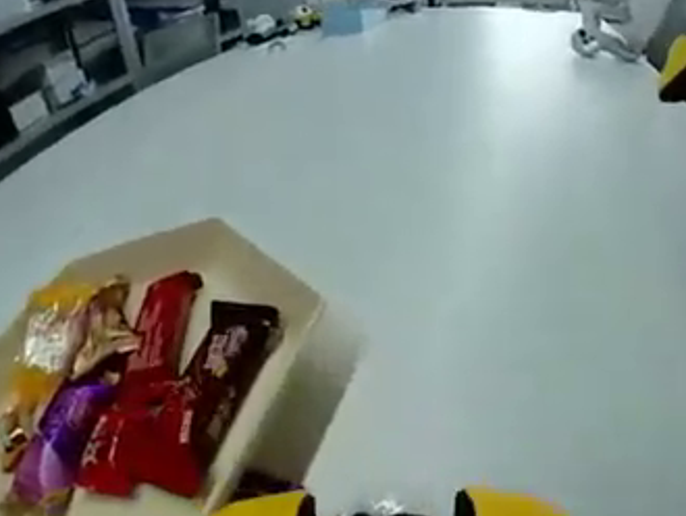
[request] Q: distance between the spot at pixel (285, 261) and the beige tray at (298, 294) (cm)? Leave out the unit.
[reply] 7.7
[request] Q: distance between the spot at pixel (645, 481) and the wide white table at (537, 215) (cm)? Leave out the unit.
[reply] 18.0
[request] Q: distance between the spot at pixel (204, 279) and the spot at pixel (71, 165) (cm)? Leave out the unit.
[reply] 53.8
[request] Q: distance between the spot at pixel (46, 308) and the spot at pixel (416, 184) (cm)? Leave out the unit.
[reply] 26.2
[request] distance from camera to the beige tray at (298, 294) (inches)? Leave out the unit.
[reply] 7.5
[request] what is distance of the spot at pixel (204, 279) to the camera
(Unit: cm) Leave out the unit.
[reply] 24.8
